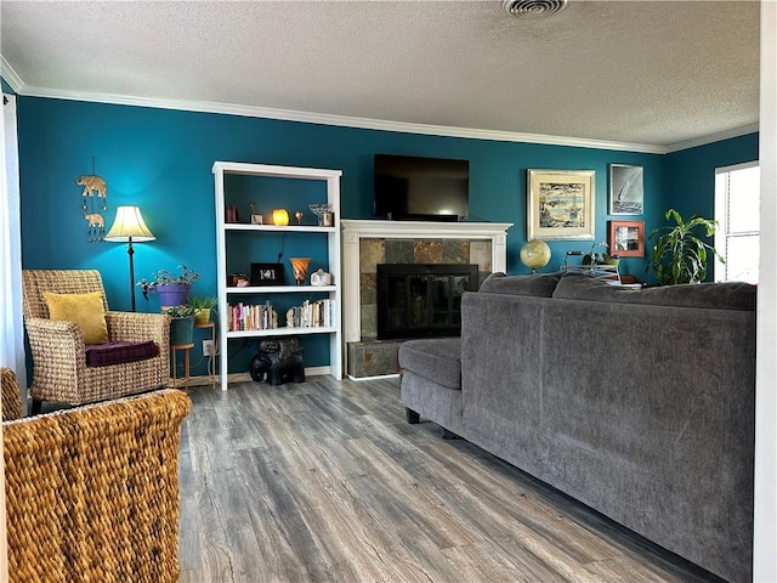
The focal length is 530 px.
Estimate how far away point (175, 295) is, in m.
4.36
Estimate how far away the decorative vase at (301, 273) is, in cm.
488.7
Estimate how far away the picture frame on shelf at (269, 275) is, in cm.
485.5
